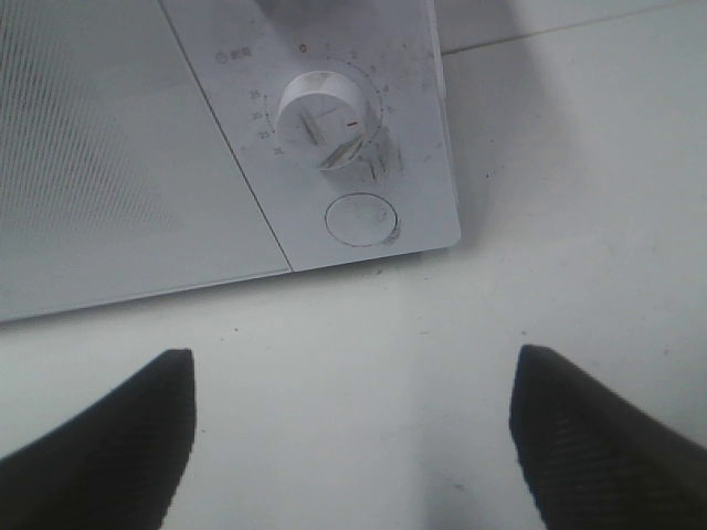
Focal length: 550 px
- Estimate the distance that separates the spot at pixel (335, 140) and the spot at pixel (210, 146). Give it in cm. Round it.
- 6 cm.
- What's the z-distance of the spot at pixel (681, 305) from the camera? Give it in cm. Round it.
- 24 cm.
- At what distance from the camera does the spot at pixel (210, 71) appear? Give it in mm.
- 220 mm.
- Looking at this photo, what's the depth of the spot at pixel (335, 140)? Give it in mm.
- 220 mm.
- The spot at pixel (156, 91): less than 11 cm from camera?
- No.
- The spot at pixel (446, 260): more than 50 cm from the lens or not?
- No.
